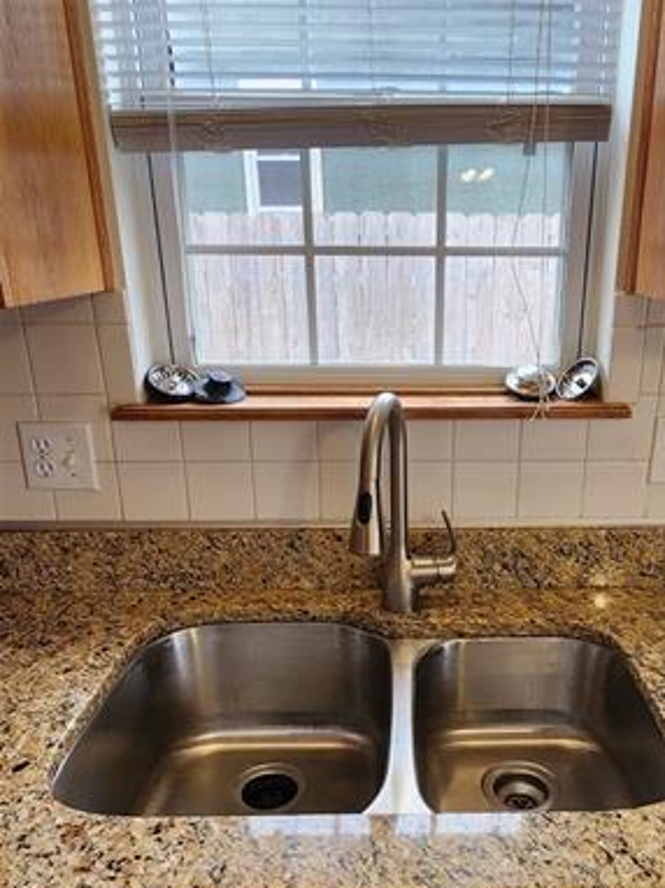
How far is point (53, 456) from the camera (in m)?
1.240
